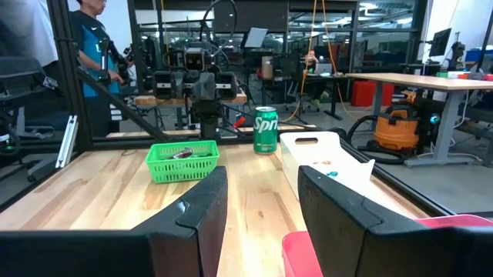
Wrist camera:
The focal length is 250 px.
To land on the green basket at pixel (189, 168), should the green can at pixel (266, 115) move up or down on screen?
down
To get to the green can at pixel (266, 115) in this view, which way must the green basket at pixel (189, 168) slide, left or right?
right
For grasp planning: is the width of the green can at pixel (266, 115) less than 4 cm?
No
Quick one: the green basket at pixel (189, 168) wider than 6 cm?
Yes
